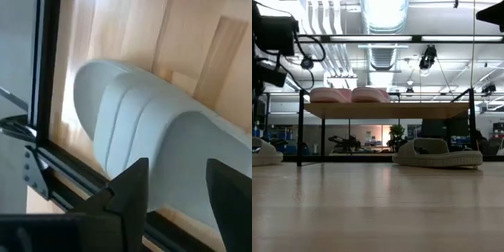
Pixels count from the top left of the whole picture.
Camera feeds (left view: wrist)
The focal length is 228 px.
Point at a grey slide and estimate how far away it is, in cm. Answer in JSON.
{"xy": [197, 168], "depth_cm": 19.4}
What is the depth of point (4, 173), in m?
2.247
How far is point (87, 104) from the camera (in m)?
0.241
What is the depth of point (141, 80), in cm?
18.4
